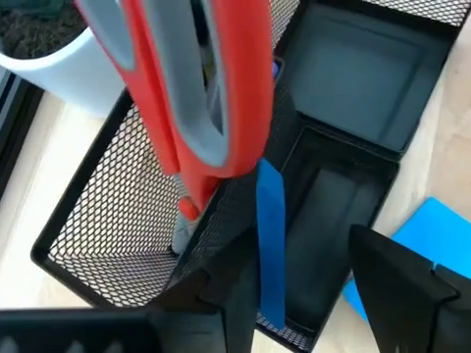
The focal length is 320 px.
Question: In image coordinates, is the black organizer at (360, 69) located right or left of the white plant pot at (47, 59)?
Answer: Right.

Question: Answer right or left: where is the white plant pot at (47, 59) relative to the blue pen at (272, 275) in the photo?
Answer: Left.

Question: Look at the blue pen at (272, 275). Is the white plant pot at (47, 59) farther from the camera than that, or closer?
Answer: Farther.

